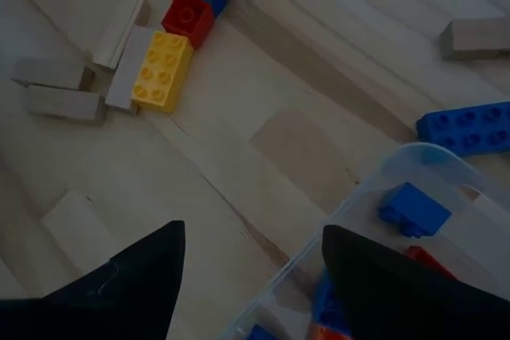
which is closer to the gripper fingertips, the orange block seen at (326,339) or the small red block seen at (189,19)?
The orange block

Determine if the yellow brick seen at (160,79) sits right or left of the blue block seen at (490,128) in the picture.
Left

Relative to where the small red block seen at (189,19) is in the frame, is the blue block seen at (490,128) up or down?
Down

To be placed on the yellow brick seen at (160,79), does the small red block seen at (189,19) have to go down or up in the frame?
Down

